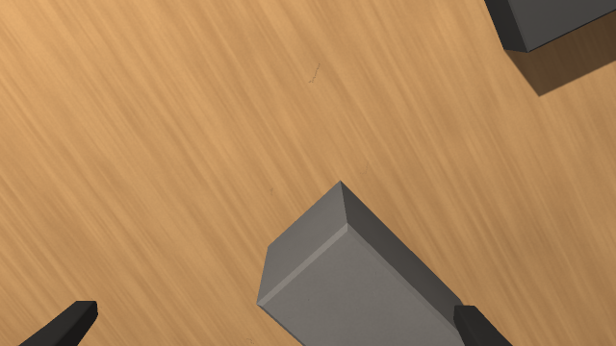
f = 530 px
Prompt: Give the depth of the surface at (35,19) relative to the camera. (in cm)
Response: 18.8 centimeters.

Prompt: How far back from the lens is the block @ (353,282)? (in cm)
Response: 16.3 centimeters.

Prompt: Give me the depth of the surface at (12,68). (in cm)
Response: 19.3 centimeters.

